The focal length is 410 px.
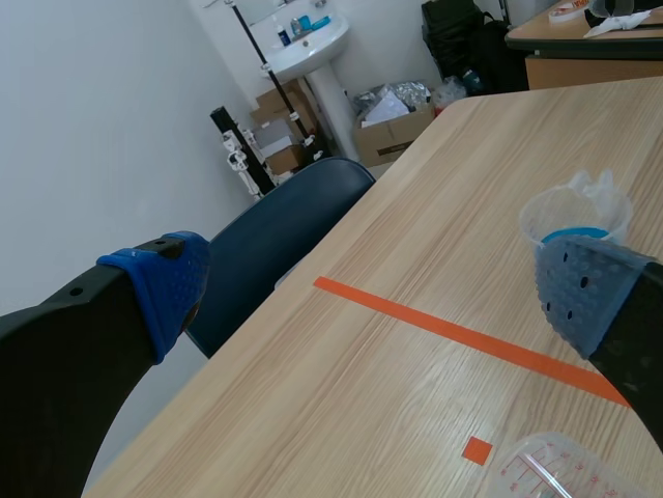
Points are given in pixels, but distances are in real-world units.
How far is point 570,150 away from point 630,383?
59.8 cm

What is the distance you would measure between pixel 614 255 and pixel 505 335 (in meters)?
0.36

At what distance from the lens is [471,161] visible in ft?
2.21

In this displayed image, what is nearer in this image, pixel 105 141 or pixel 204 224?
pixel 105 141

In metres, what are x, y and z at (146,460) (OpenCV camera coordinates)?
(-0.235, 0.254, 0.504)

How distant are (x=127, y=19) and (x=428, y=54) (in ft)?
5.23

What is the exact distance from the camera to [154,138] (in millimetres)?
1531

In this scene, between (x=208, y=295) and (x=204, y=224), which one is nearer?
(x=208, y=295)

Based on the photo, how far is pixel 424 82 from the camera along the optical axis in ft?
8.04

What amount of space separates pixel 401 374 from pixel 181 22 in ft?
7.23

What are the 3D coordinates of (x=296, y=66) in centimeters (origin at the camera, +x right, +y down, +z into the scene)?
(-20.1, -99.5, 213.1)

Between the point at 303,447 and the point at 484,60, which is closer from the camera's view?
the point at 303,447

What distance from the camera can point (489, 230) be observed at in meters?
0.54

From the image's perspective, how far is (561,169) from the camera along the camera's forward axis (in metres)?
0.56

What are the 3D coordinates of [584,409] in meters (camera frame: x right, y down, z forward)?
(0.207, 0.126, 0.333)

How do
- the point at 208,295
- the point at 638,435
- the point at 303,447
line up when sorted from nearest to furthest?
1. the point at 638,435
2. the point at 303,447
3. the point at 208,295

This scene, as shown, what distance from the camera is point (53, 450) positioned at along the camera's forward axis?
70 mm

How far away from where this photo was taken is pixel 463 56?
2291 mm

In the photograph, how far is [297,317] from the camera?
57.8cm

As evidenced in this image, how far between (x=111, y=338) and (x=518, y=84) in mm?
2505

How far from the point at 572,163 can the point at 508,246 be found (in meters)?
0.17

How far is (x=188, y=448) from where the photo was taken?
488mm

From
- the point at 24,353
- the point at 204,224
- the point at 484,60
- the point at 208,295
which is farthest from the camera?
the point at 484,60
